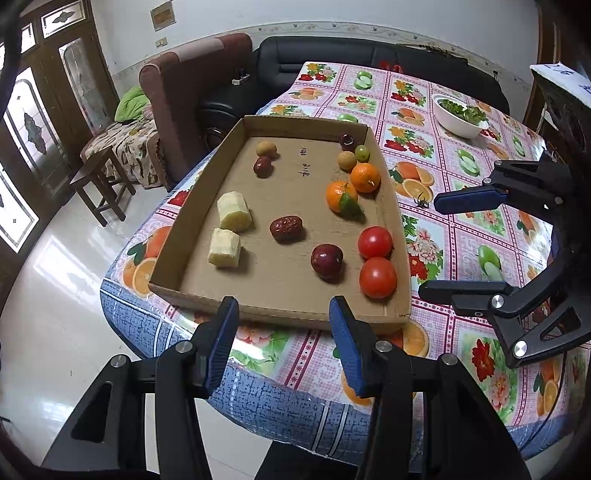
- For this image, determine the depth of the shallow cardboard tray at pixel (x=392, y=220). [cm] A rough figure will do. Format: JSON
- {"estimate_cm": 21}
- Where in the image do you see the table, and how far from the camera (in cm)? Format: JSON
- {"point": [461, 235], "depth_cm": 23}
- Depth to the green grape, please. [cm] A rough figure will do. Format: JSON
- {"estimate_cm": 30}
